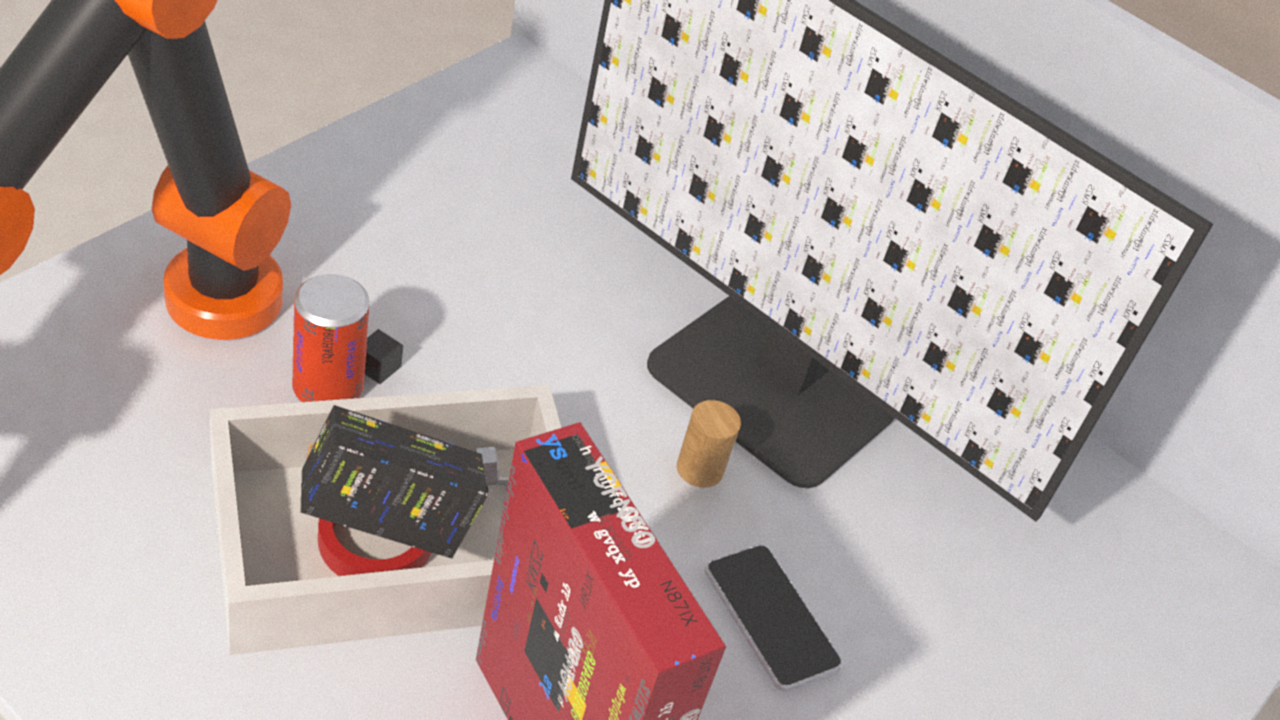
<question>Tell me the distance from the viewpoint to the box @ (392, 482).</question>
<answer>4 feet</answer>
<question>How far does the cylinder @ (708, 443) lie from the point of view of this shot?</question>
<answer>5 feet</answer>
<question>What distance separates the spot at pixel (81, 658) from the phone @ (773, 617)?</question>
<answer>2 feet</answer>
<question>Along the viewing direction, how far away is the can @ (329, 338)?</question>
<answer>5 feet</answer>
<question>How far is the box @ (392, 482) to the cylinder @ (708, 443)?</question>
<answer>1 foot</answer>
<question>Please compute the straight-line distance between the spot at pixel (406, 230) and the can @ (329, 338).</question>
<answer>1 foot</answer>
